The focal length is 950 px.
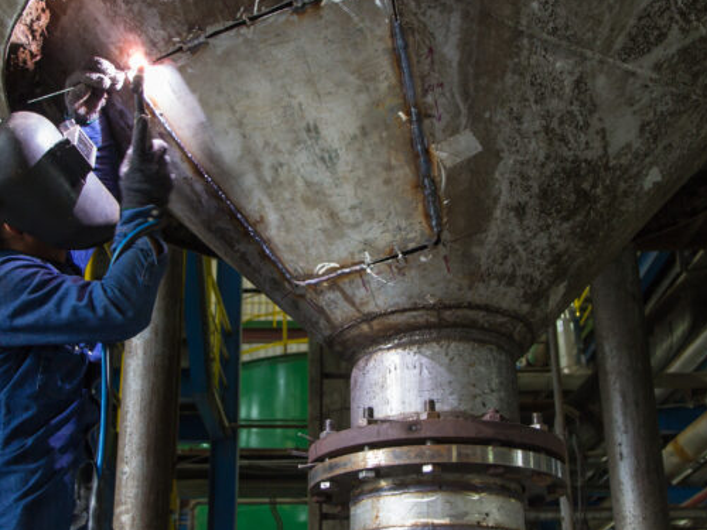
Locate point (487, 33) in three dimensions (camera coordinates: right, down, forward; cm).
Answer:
(30, -52, 210)

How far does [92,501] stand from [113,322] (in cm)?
37

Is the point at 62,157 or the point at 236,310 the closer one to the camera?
the point at 62,157

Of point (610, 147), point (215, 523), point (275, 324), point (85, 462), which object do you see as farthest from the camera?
point (275, 324)

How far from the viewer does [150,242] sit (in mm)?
2062

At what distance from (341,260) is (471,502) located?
2.15 feet

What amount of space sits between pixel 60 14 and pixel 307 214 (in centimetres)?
76

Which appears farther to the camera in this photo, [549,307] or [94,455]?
[549,307]

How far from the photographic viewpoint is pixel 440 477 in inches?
87.5

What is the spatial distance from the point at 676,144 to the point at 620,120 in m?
0.25

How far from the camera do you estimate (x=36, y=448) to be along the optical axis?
1.93m

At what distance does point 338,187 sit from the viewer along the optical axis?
2239 mm

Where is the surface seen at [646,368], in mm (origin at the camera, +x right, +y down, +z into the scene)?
(1535, 540, 5006)

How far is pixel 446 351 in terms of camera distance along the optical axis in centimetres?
240

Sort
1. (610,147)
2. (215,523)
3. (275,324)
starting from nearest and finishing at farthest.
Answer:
(610,147)
(215,523)
(275,324)

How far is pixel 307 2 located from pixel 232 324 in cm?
557

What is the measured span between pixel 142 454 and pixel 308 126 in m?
2.75

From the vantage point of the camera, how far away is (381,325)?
2418mm

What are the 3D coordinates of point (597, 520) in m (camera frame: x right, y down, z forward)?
(2.53, 2.65, 9.94)

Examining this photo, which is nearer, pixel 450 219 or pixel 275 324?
pixel 450 219

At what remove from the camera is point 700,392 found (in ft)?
30.3

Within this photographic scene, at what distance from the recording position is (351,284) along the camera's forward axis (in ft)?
7.84

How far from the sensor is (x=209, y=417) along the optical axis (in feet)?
21.4
